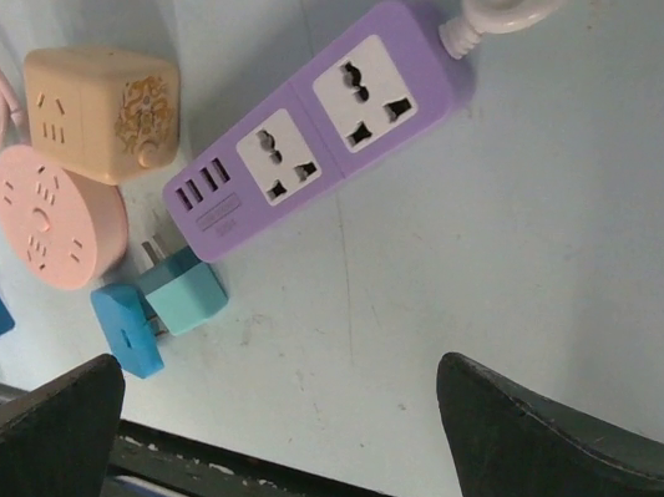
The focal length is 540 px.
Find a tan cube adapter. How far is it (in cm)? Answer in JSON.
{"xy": [101, 90], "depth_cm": 24.5}
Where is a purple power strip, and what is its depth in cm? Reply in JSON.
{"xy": [383, 84], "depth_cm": 20.5}
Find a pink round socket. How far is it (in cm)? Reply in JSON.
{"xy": [60, 211], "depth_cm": 34.0}
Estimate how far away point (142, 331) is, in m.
0.358
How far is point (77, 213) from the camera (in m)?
0.333
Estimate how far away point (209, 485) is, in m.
0.436
